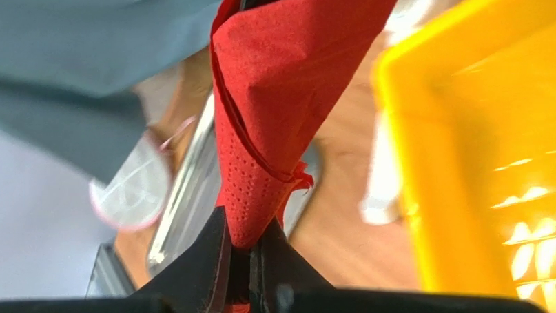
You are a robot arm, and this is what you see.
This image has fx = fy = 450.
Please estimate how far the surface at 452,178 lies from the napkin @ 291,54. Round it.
0.29 m.
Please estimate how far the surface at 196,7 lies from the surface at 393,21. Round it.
0.30 m.
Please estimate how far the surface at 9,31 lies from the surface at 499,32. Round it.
0.52 m.
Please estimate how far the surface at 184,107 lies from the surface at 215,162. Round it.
0.15 m.
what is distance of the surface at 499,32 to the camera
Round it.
0.32 m.
